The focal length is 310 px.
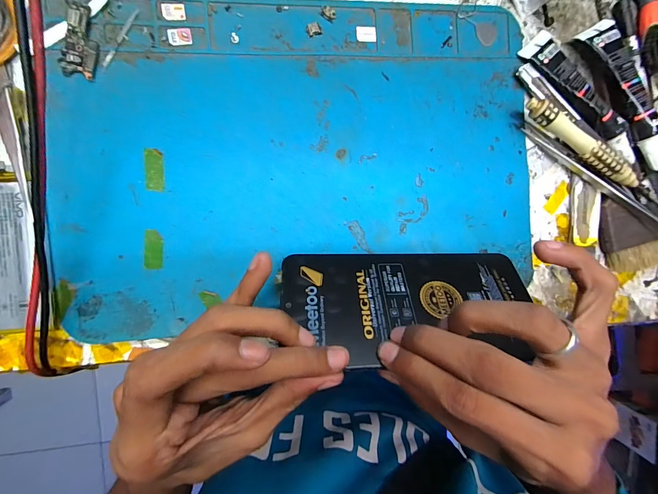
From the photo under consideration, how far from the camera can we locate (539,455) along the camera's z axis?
0.376 ft

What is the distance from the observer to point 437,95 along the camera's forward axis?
204 millimetres

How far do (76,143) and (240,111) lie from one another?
9.2 centimetres

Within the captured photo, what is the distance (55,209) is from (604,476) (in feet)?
1.53

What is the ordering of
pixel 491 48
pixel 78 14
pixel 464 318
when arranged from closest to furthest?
1. pixel 464 318
2. pixel 78 14
3. pixel 491 48

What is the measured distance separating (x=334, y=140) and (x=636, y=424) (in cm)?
139.5

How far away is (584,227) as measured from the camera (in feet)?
0.70

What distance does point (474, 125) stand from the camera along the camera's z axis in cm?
21.0

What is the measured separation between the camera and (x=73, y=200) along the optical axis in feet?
0.61

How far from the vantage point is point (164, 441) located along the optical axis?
12.3cm

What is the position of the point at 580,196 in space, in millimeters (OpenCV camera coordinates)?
(181, -36, 216)

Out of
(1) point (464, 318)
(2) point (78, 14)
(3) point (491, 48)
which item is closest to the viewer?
(1) point (464, 318)

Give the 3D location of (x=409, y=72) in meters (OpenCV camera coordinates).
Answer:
(0.053, -0.113, 0.202)

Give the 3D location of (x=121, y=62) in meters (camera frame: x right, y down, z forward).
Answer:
(-0.117, -0.104, 0.185)

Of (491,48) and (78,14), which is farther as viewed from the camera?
(491,48)

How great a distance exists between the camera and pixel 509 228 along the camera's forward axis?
21.4cm

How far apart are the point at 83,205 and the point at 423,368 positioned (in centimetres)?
20.2

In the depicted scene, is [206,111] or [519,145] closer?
[206,111]

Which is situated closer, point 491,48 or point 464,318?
point 464,318

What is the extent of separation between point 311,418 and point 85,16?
0.34m

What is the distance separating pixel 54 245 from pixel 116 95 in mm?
91

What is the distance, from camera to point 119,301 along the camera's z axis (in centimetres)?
18.9

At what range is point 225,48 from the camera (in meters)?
0.19
